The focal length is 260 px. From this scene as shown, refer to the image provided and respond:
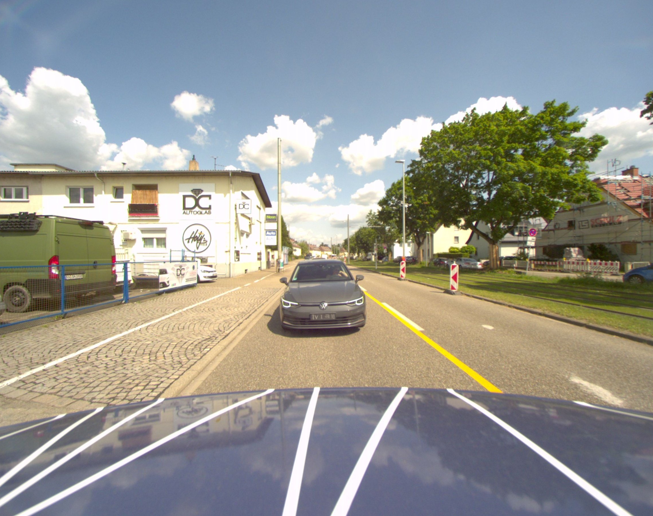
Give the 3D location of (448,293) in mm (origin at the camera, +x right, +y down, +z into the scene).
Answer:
(5140, 1498, 11190)

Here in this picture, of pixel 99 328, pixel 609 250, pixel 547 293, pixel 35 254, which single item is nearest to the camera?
pixel 99 328

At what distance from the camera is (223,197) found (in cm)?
1760

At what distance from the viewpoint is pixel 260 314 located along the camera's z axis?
7.51 metres

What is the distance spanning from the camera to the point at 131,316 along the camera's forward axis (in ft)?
22.1

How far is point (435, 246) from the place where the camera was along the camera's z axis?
199ft

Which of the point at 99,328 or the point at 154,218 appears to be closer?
the point at 99,328

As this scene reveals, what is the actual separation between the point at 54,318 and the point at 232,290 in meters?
6.70

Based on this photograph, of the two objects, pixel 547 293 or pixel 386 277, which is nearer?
pixel 547 293

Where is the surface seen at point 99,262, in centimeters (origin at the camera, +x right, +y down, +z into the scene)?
(-706, 15, 780)

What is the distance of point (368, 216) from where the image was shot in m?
57.1

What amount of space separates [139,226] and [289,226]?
197ft

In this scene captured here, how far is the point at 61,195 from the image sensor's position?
56.4 feet

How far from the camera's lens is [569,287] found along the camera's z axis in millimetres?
13789

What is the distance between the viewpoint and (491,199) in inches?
910

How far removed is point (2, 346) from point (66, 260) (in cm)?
299

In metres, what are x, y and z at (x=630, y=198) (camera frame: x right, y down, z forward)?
(27.39, -5.33, 24.55)

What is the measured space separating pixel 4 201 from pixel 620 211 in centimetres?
5149

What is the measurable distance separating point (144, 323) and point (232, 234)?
1214 centimetres

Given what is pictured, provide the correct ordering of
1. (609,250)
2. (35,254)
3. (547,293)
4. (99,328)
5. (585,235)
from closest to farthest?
(99,328)
(35,254)
(547,293)
(609,250)
(585,235)

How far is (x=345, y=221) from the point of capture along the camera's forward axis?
5280 cm

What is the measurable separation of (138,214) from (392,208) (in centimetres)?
3133

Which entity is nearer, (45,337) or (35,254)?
(45,337)
